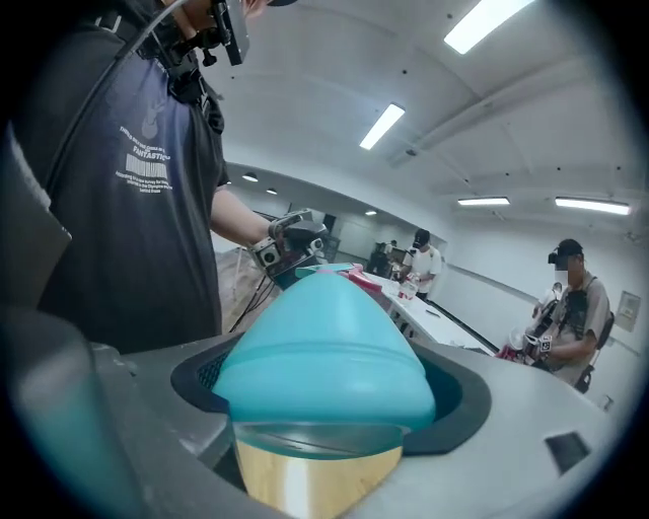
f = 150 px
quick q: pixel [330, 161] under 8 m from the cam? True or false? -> True.
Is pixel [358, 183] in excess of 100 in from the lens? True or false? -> True.
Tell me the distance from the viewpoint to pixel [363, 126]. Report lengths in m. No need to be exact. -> Pixel [363, 126] sits about 3.58 m away.
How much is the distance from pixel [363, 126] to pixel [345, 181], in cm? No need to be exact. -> My estimate is 191 cm.
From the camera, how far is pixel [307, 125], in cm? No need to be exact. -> I'd estimate 407 cm.
